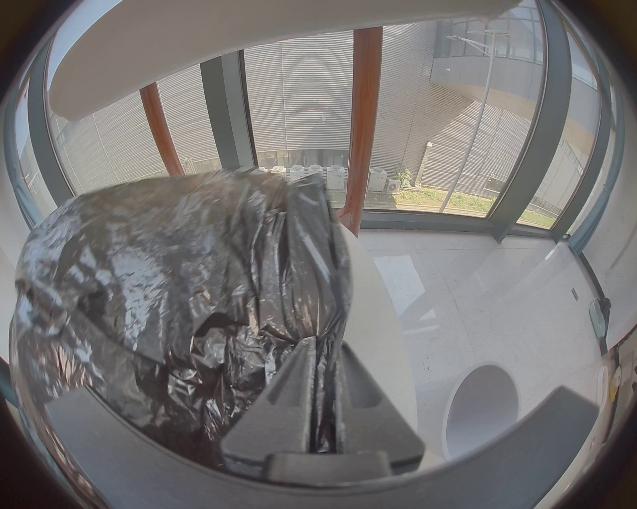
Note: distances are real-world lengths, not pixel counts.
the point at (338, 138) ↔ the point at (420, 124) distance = 0.319 m
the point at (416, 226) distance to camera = 0.806 m
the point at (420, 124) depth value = 0.479 m
